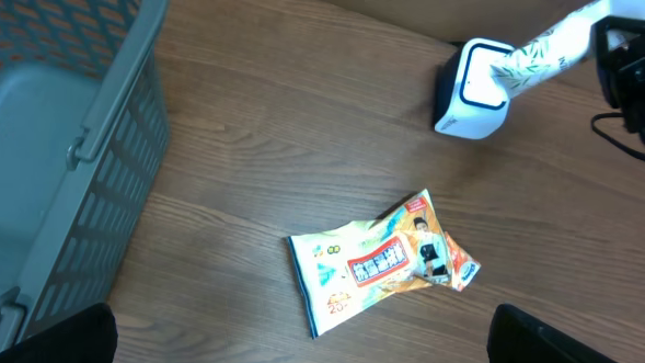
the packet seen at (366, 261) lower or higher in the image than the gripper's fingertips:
higher
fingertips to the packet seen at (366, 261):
39.0 cm
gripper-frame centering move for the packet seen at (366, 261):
right: 9.3 cm; down: 21.0 cm
